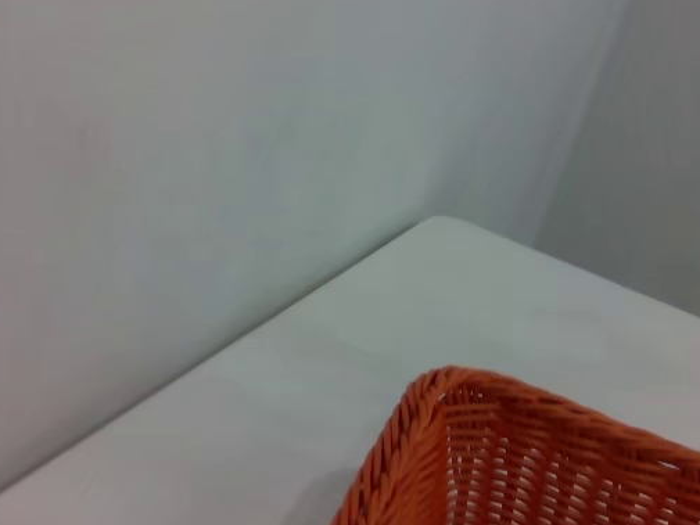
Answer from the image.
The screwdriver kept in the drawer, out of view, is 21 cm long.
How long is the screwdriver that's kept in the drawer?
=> The screwdriver is 21 cm long.
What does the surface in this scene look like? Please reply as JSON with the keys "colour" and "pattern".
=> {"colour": "white", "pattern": "plain"}
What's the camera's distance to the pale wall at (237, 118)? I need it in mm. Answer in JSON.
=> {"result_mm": 460}
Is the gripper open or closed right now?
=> I can't tell, because no part of the gripper is visible in the photo.
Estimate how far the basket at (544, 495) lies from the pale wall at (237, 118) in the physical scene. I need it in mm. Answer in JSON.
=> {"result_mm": 252}
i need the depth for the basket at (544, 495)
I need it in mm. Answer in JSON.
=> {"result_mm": 421}
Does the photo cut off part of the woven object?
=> Yes, it runs out of the frame.
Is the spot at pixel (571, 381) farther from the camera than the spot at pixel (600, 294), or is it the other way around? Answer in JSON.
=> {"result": "spot at pixel (600, 294)"}
